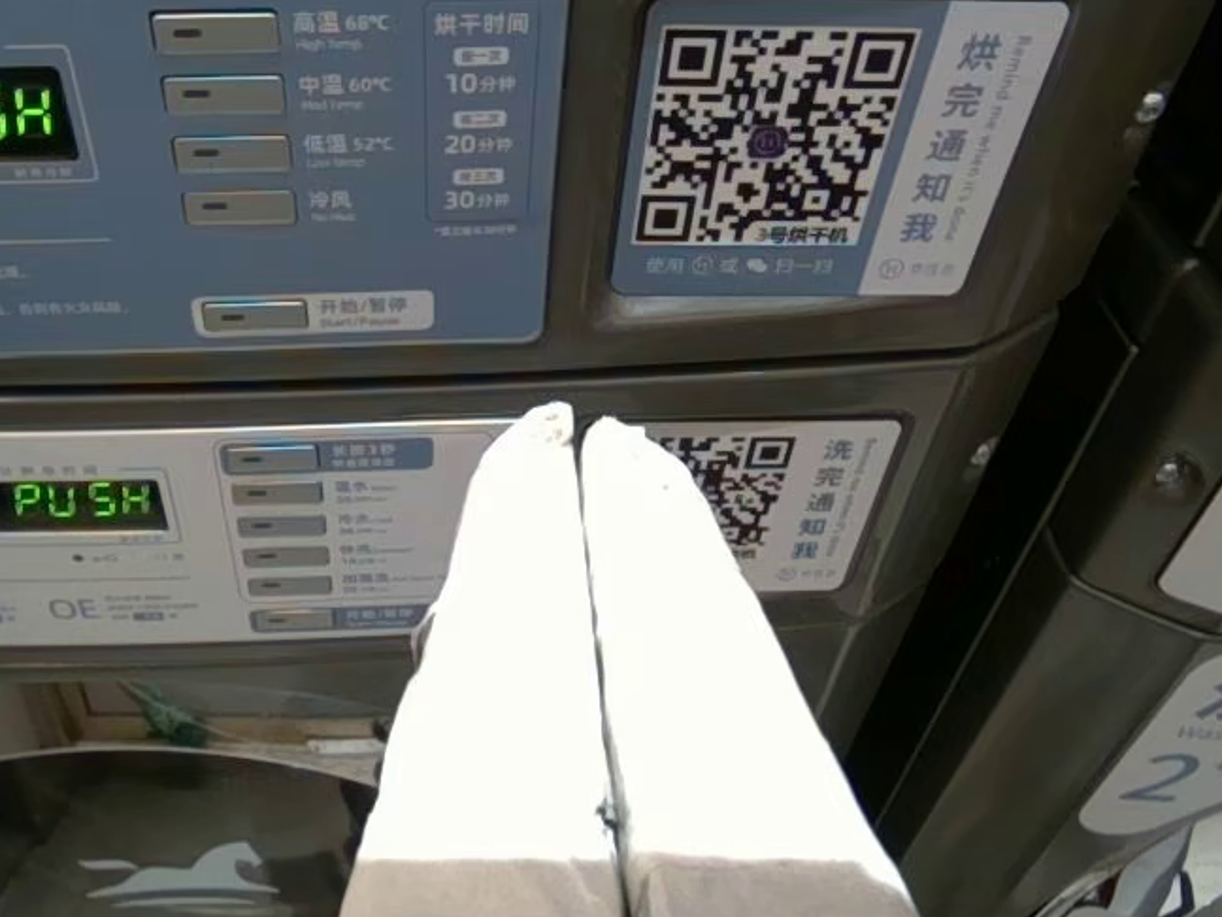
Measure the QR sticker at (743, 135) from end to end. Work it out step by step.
Real size ≈ 6.2 cm
Opposite edges: (645, 135), (891, 135)
Size in the image = 891 − 645 = 246 px
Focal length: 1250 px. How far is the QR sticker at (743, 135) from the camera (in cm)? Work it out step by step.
Depth = focal length × real size / size in the image = 1250 × 6.2 / 246 = 31.5 cm
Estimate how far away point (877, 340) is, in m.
0.362
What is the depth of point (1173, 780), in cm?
54.9
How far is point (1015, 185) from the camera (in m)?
0.326
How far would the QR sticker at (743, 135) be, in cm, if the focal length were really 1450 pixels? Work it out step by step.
Depth = focal length × real size / size in the image = 1450 × 6.2 / 246 = 36.5 cm
